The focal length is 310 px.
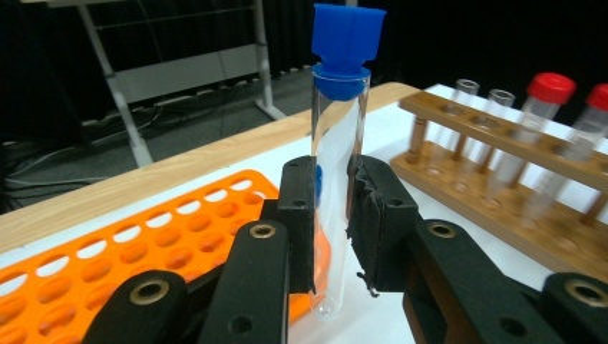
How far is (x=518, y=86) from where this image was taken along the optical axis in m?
0.93

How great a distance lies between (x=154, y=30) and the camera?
1.64 m

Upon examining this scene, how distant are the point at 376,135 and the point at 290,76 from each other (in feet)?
6.77

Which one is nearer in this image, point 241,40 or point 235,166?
point 235,166

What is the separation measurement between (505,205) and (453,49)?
0.99 metres

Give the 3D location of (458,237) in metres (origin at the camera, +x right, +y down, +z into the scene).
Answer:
(0.034, 0.014, 0.068)

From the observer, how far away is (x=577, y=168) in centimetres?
20.1

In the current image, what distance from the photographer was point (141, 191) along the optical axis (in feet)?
1.19

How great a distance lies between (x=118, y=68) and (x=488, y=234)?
185.7 centimetres

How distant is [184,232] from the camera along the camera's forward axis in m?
0.22

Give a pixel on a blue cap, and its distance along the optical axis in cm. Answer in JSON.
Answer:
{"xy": [347, 40], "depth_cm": 6.1}

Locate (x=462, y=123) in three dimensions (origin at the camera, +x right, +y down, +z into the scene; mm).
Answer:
(132, -40, 255)

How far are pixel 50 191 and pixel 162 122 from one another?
65.6 centimetres

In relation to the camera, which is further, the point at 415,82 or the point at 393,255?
the point at 415,82

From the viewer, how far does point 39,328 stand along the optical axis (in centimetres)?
16.6

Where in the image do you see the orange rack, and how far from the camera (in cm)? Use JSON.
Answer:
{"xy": [144, 242], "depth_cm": 21.0}

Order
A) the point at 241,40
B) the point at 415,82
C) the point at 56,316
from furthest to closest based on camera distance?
1. the point at 241,40
2. the point at 415,82
3. the point at 56,316

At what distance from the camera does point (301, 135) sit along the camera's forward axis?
456 mm

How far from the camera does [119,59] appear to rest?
1.61 m
